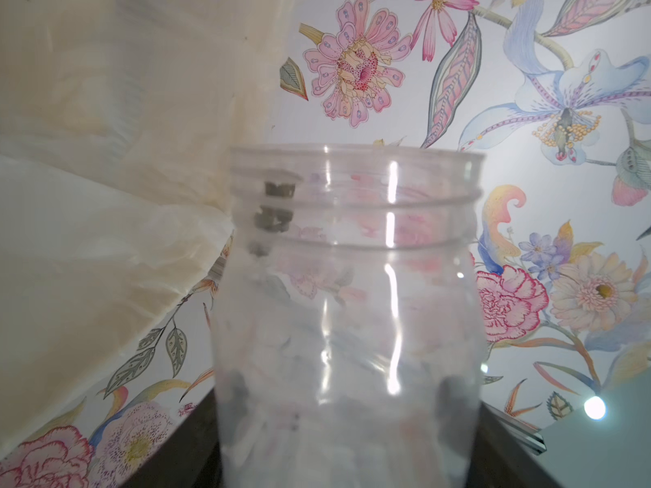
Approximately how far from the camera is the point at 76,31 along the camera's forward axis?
0.551 ft

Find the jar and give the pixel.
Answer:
(350,295)

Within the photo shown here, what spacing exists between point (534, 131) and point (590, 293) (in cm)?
28.1

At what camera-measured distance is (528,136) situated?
36.5 centimetres

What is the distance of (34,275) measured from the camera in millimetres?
138

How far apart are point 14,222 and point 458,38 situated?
0.453m

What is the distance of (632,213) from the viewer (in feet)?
1.202

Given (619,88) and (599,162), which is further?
(599,162)

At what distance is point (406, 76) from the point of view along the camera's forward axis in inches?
14.90

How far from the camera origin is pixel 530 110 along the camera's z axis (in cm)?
35.1

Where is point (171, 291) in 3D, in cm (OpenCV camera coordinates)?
(-8.9, 2.5, 16.5)

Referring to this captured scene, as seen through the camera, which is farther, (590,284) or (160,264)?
(590,284)

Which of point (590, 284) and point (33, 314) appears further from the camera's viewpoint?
point (590, 284)

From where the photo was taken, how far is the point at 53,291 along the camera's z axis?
13.9 centimetres

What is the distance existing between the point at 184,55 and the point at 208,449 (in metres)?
0.183

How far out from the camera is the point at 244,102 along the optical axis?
16.5cm

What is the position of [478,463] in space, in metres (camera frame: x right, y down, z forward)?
(0.039, 0.052, 0.070)

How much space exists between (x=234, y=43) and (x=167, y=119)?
0.061 metres
